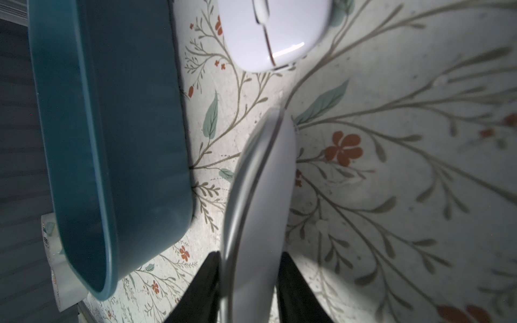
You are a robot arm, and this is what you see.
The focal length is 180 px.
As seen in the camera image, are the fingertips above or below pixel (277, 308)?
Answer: above
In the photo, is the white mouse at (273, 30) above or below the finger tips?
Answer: above
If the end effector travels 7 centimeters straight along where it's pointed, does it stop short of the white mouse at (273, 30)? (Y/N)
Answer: N
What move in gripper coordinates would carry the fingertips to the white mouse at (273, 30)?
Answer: right 0.9 centimeters, up 9.9 centimeters, forward 3.2 centimeters
